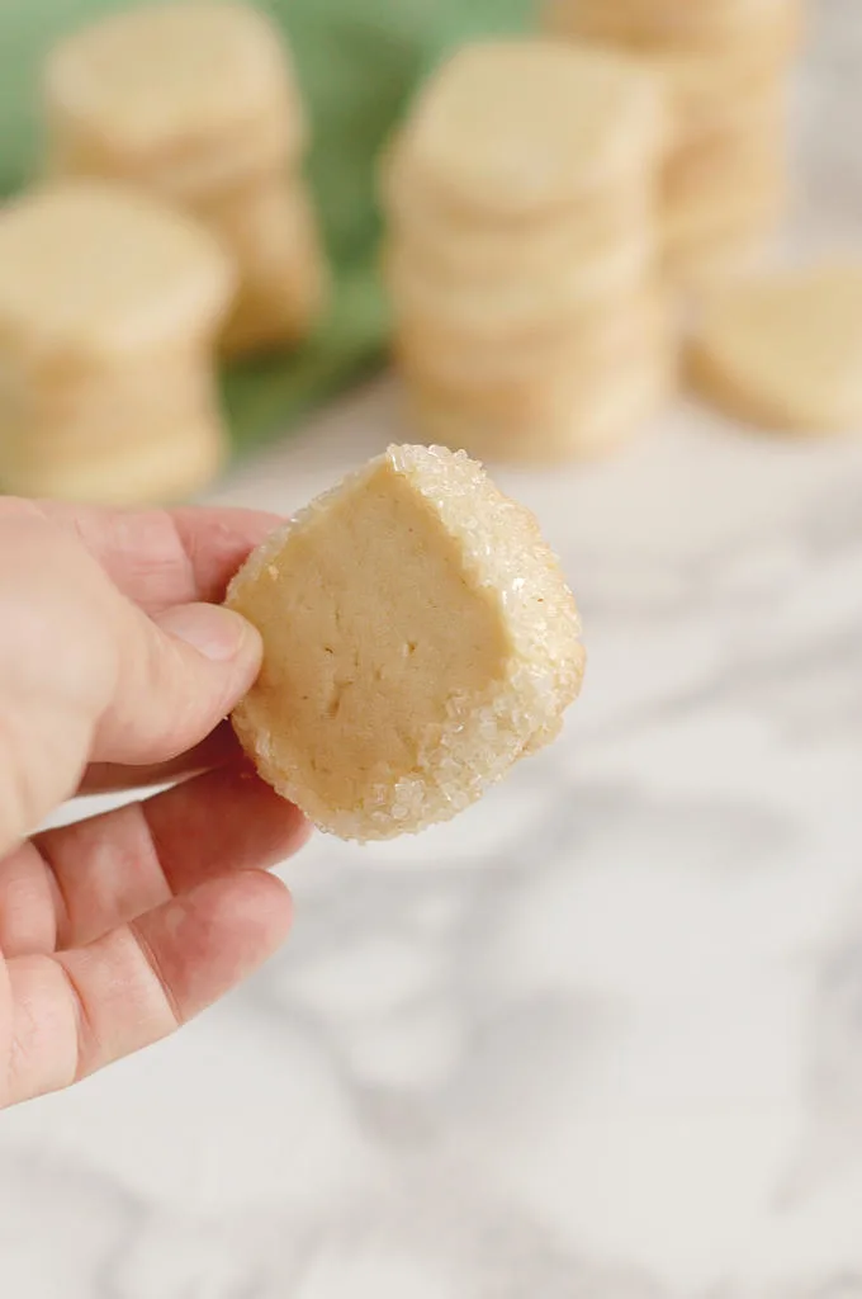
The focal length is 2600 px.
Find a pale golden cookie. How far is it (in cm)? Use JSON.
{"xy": [402, 646], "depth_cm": 29.5}
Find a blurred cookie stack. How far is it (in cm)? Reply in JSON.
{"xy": [530, 251], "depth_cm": 41.0}
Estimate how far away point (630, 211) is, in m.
0.42
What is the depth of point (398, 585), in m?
0.29
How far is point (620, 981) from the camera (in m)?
0.35
